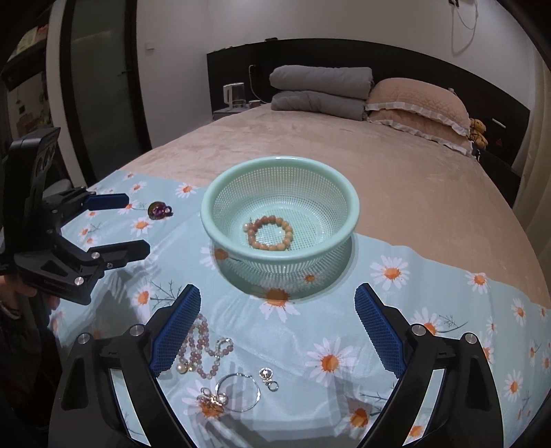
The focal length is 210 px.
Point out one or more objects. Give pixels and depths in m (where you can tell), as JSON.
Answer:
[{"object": "pink bead necklace", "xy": [201, 348]}, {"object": "daisy-print cloth", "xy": [338, 331], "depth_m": 0.209}, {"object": "orange bead bracelet", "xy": [270, 233]}, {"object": "pearl charm", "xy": [212, 400], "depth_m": 0.155}, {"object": "iridescent brooch", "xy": [159, 209], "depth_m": 0.376}, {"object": "mint mesh basket", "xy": [351, 207]}]

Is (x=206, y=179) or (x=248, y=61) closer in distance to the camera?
(x=206, y=179)

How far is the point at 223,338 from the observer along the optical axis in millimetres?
209

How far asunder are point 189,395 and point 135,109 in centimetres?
195.4

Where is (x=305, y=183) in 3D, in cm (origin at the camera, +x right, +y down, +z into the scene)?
(5.3, -7.6, 34.9)

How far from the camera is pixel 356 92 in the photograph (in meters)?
0.956

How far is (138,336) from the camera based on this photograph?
0.207 feet

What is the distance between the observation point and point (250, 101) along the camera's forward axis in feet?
4.970

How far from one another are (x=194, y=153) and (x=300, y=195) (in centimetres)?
45.3

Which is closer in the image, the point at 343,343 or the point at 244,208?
the point at 343,343

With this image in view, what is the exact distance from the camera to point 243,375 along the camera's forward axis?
0.179 metres

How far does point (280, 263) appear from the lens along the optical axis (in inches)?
8.12

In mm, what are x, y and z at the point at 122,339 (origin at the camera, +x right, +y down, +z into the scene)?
(-60, 44, 59)

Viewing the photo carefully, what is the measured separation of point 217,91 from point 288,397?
2.369 metres

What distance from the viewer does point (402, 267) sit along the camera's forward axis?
25.2 centimetres

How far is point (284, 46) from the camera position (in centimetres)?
125.6

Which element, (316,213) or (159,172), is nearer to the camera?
(316,213)

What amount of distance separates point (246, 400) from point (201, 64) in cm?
247.1
